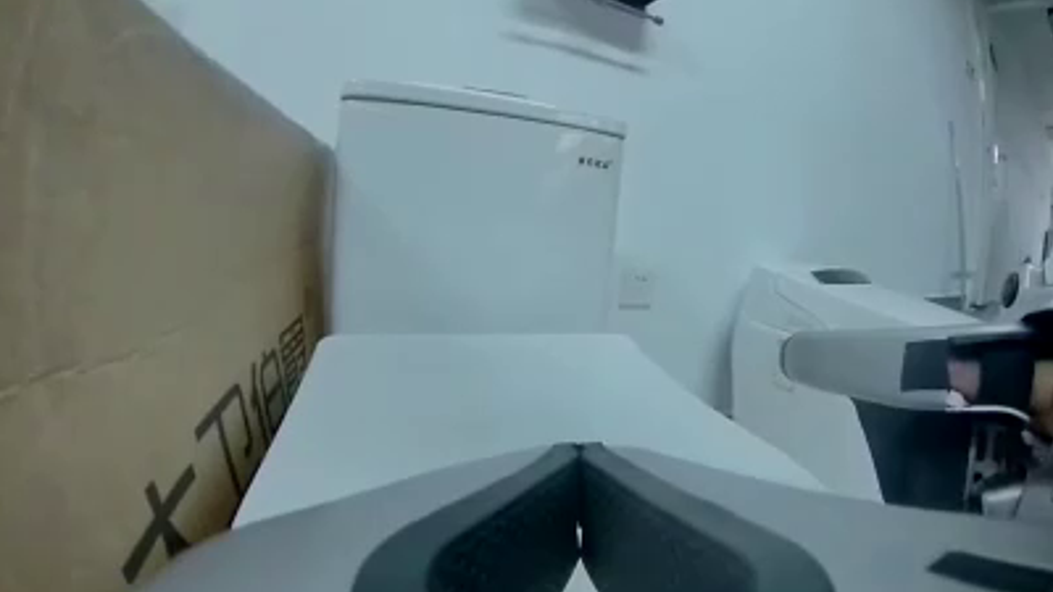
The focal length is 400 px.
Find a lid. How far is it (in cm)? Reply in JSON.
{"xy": [369, 90], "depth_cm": 39.3}
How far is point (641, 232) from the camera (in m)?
0.831
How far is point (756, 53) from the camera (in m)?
0.924
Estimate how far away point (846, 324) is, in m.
0.622
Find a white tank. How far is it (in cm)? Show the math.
Location: (475, 217)
Endpoints: (336, 206), (614, 223)
Size in pixels = sqrt((614 - 336)^2 + (223 - 206)^2) = 279 px
Physical size ≈ 33.6 cm
Depth = focal length * physical size / size in pixels = 400 * 33.6 / 279 = 48.2 cm
